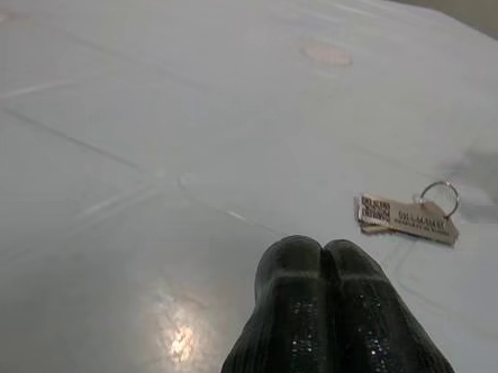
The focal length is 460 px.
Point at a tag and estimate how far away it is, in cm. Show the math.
Location: (424, 220)
Edge pixels: (357, 210), (453, 224)
Apparent size = √((453 − 357)² + (224 − 210)²) = 97 px
Real size ≈ 5.1 cm
Depth = focal length × real size / apparent size = 460 × 5.1 / 97 = 24.2 cm
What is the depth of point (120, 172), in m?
0.212
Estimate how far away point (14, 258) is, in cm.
15.7
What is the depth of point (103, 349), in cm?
13.7
